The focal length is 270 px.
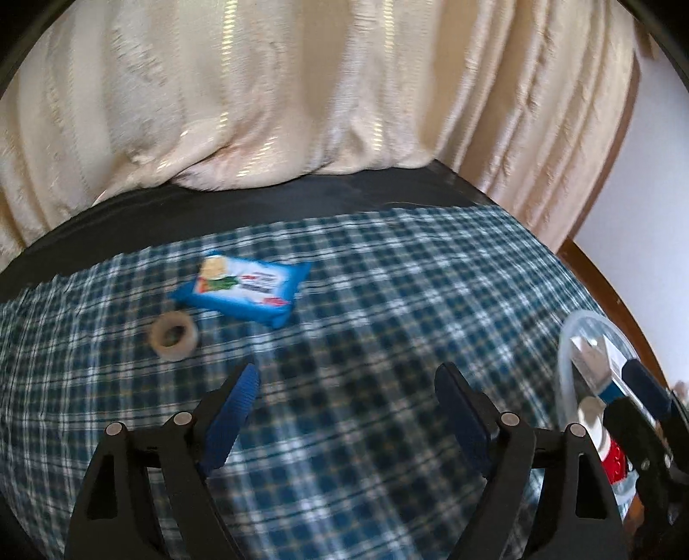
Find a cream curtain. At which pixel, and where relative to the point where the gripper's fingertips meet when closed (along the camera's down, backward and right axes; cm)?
(280, 86), offset (-31.1, -14.1, -8.7)

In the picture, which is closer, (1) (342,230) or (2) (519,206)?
(1) (342,230)

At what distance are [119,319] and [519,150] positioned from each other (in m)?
0.800

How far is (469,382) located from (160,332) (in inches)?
9.38

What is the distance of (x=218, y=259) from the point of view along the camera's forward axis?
0.200 meters

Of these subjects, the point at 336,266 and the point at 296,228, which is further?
the point at 296,228

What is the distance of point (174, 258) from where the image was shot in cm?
22.4

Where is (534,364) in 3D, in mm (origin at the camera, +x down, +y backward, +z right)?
(69, -198, 179)

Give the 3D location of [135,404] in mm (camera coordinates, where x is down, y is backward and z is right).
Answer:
(79, -131, -147)

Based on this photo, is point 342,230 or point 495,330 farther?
point 342,230

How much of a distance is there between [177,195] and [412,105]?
407 mm

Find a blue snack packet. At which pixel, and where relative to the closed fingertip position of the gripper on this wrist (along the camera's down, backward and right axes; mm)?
(243, 289), offset (-37, -55, -74)

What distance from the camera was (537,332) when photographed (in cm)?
22.4

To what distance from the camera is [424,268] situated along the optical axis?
25.9 cm

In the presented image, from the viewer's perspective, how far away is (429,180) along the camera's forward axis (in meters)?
0.420

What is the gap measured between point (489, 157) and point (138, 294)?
2.148 ft

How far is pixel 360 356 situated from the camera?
0.186 m

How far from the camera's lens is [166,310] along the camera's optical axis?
0.607ft

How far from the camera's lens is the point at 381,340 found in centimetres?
19.8
